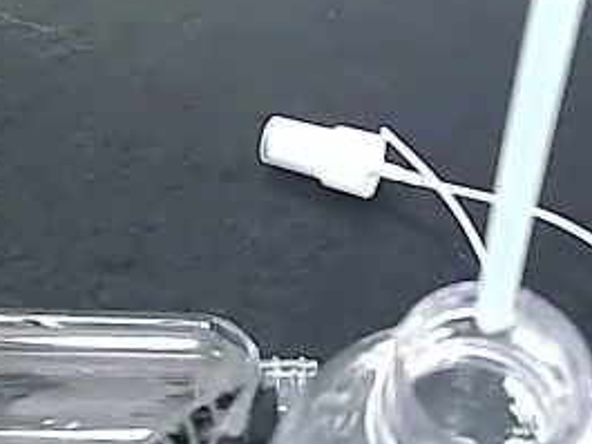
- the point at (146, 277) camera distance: 13.2 in.
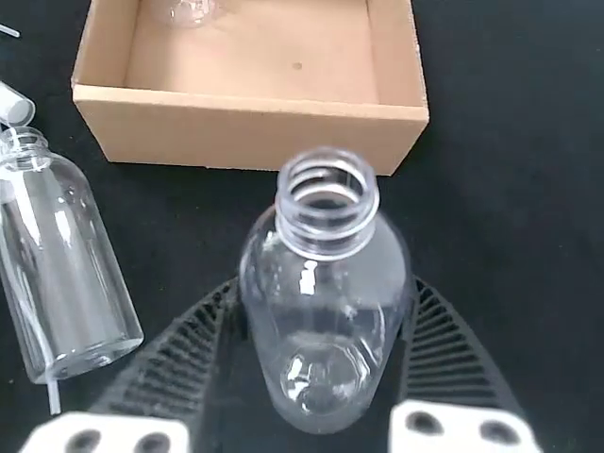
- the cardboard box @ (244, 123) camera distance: 7.4 in.
